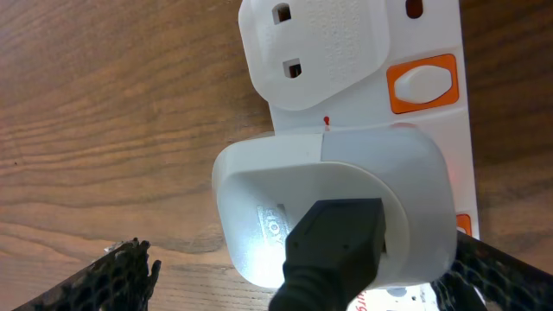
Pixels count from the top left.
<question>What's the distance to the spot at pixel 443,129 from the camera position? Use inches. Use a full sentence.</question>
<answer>The depth of the spot at pixel 443,129 is 3.5 in.</answer>
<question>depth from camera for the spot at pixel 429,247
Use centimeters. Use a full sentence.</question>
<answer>In this image, the depth of the spot at pixel 429,247 is roughly 6.6 cm.</answer>
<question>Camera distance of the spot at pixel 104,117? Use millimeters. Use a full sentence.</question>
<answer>Seen from the camera, the spot at pixel 104,117 lies at a depth of 173 mm.</answer>
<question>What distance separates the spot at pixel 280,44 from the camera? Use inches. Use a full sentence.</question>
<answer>The range from the camera to the spot at pixel 280,44 is 3.7 in.</answer>
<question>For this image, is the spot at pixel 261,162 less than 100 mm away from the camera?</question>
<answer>Yes</answer>
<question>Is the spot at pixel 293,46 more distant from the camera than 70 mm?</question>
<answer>Yes</answer>
